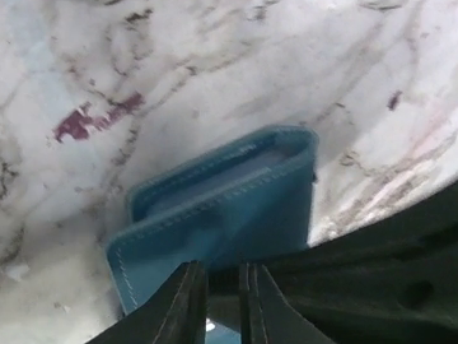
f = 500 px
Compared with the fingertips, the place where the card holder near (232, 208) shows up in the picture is higher.
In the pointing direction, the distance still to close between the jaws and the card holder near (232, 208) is 2 cm.
